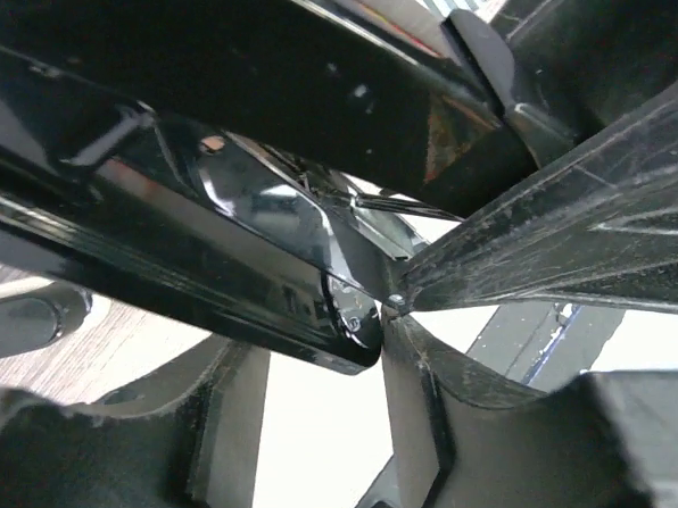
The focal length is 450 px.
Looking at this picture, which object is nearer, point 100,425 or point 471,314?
point 100,425

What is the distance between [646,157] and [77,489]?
0.251 feet

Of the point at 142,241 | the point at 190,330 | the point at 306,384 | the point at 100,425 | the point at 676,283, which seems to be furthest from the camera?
the point at 306,384

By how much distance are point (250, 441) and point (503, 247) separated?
71mm

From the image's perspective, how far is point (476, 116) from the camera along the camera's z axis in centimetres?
6.3

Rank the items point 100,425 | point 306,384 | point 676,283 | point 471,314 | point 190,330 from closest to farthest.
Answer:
1. point 100,425
2. point 676,283
3. point 190,330
4. point 306,384
5. point 471,314

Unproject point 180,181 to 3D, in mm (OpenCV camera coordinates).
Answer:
(-25, -11, 69)

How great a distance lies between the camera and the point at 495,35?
0.07 metres

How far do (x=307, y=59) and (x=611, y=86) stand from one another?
54 mm

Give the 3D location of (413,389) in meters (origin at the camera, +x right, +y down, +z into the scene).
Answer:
(0.014, 0.026, 0.085)

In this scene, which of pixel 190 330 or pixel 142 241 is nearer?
pixel 142 241

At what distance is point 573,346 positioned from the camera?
1.195 ft

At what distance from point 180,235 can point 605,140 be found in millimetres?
66

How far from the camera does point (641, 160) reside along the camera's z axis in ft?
0.20

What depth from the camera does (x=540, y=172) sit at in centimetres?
7.1

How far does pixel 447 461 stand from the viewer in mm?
62

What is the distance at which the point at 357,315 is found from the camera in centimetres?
11.2

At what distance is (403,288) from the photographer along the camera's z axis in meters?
0.09

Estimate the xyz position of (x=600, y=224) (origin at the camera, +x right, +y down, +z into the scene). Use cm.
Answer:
(4.1, -0.5, 7.0)

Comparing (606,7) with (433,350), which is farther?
(433,350)

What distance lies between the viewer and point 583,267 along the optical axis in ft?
0.27
